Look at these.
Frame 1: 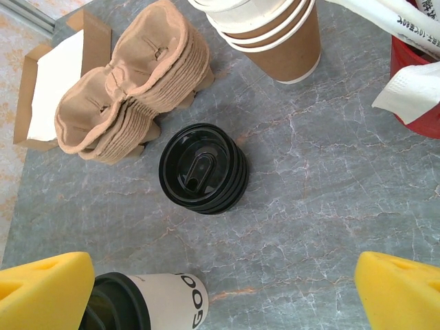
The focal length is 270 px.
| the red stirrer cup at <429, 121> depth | 0.20 meters |
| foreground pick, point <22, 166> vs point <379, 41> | Point <379, 41> |
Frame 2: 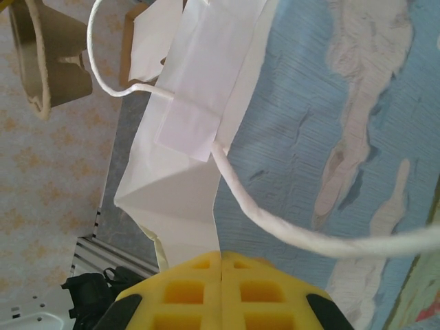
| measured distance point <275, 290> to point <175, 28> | 0.58 meters |
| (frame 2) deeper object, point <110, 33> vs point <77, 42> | Point <110, 33> |
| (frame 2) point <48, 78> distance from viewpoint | 0.21 meters |
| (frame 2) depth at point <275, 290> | 0.07 meters |
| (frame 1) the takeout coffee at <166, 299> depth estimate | 0.23 meters |
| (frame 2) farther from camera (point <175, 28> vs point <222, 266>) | Point <175, 28> |
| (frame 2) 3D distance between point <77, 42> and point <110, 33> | 0.64 meters |
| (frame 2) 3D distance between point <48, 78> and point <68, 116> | 0.55 meters |
